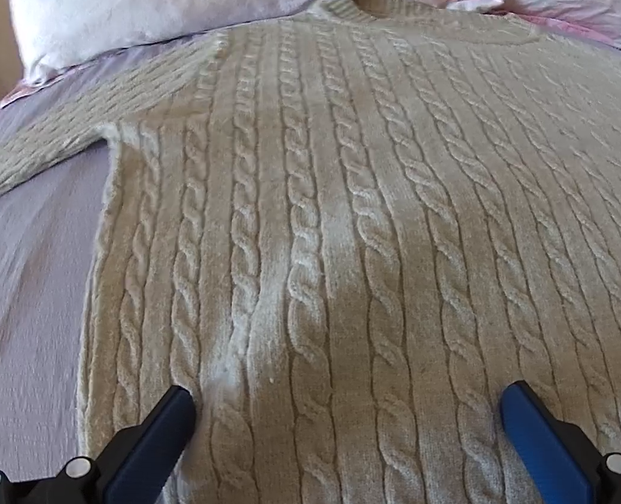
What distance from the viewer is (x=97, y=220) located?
18.6 cm

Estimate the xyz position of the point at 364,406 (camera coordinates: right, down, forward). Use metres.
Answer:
(0.016, 0.048, 0.107)

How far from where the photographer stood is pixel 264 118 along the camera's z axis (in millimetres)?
202

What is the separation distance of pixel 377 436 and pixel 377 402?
1.1 cm

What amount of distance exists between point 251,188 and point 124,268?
67 mm

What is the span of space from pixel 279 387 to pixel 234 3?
0.370 meters

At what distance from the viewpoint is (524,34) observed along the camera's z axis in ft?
0.920

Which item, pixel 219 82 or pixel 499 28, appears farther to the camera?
pixel 499 28

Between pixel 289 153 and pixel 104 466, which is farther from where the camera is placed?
pixel 289 153

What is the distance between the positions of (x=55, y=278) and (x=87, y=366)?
0.074 meters

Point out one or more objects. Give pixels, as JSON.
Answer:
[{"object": "beige cable-knit sweater", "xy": [381, 256]}]

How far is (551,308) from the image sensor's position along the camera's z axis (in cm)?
11.6

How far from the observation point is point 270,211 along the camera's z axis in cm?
15.6

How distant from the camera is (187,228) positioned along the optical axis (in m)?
0.156

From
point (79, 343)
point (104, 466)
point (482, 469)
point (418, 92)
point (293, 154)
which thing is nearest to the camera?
point (104, 466)

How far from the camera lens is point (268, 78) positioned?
9.18 inches

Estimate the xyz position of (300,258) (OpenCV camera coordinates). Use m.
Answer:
(-0.004, 0.002, 0.139)

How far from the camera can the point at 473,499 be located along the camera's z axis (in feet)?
0.274
